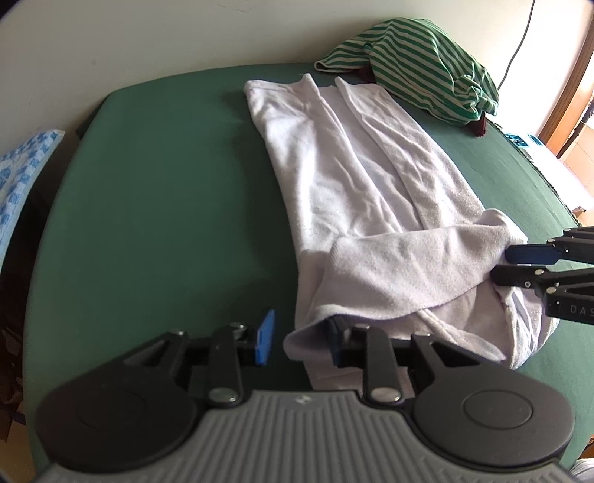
**Question:** Depth check: which is nearer the camera, pixel (255, 230) or pixel (488, 70)?
a: pixel (488, 70)
b: pixel (255, 230)
**Answer:** b

**Question:** Checking: how far is pixel (270, 394) from pixel (458, 50)?
a: 62.5 cm
b: 21.8 cm
c: 36.9 cm
**Answer:** a

**Question:** So how far away from us is pixel (481, 393) in this picture?
a: 5.3 cm
b: 3.7 cm
**Answer:** a

**Question:** Depth of pixel (493, 353) from the viewer?
a: 7.9 cm
b: 14.0 cm
**Answer:** b

**Question:** Pixel (493, 353) is how far from pixel (488, 70)?
a: 89.7 cm
b: 56.6 cm
c: 35.7 cm
d: 22.6 cm
**Answer:** a

**Question:** how far between pixel (255, 230) and pixel (481, 393)
a: 13.8 cm
b: 20.0 cm
**Answer:** b

